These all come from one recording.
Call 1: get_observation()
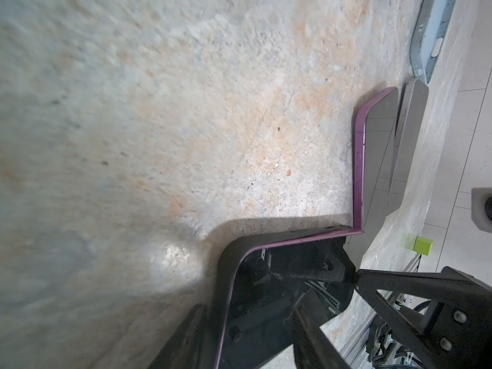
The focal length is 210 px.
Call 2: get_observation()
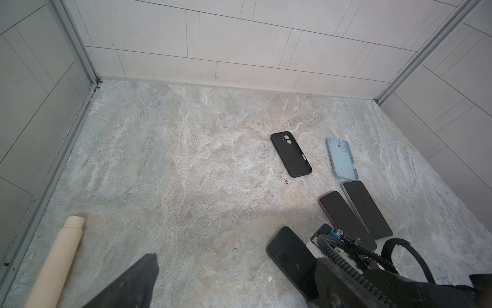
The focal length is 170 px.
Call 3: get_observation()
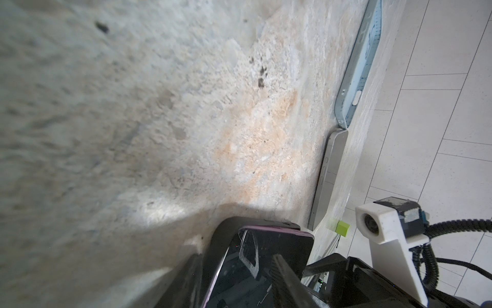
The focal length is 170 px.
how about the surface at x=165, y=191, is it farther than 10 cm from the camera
No.
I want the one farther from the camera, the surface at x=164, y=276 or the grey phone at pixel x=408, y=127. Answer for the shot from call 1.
I'd go with the grey phone at pixel x=408, y=127.
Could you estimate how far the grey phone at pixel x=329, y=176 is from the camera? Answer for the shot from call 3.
I'd say 25.6 cm.
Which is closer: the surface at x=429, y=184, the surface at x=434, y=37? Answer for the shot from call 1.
It looks like the surface at x=434, y=37 is nearer.
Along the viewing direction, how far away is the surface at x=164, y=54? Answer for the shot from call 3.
6.0 cm from the camera.
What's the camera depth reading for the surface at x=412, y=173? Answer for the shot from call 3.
Estimated at 52.6 cm.
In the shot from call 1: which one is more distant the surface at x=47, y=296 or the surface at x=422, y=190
The surface at x=422, y=190 is the more distant one.
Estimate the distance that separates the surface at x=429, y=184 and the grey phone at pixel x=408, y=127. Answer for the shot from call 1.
Straight line: 35.0 cm.
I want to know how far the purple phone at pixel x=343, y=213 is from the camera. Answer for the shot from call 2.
The purple phone at pixel x=343, y=213 sits about 43.1 cm away.
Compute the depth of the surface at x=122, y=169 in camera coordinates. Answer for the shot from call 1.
I'd say 6.6 cm.
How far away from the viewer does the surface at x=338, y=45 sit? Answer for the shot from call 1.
About 13.2 cm.
